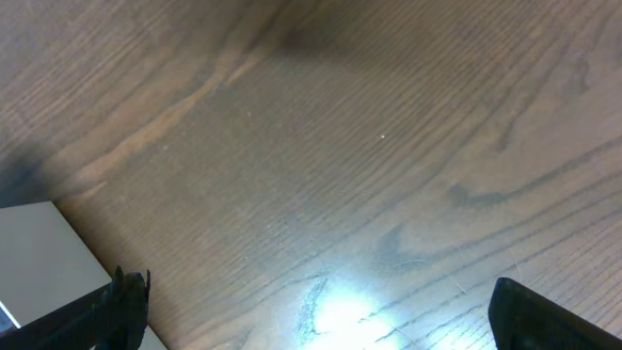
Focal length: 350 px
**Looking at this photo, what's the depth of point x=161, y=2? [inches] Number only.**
11.8

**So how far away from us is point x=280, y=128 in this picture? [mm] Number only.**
294

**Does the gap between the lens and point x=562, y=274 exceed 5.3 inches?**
yep

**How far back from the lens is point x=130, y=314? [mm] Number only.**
88

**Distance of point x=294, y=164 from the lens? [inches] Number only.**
11.6

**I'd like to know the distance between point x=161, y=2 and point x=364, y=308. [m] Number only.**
0.316

